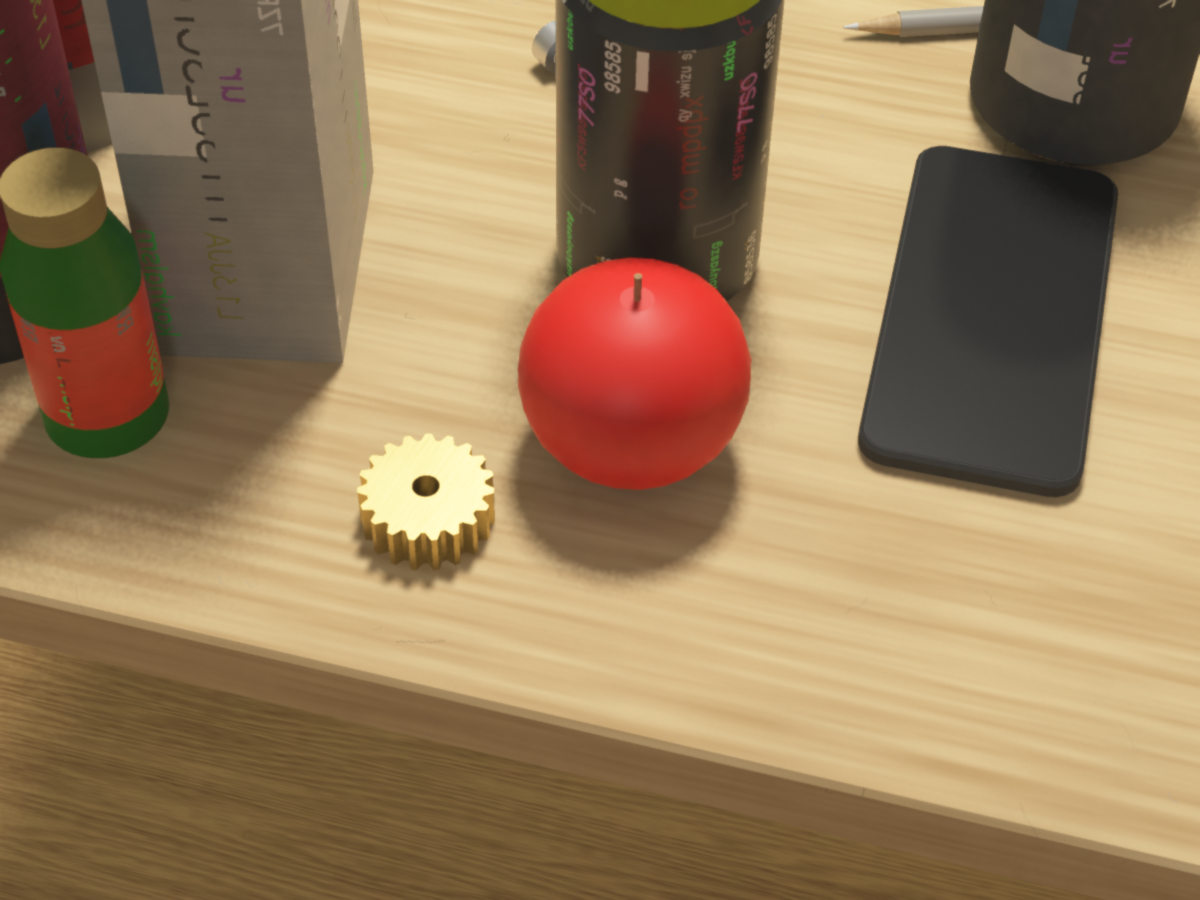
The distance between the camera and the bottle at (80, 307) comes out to 66.8 centimetres.
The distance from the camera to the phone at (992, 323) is 75.6 centimetres.
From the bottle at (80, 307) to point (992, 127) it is 35.3 centimetres.
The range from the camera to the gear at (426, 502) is 69.2 centimetres.
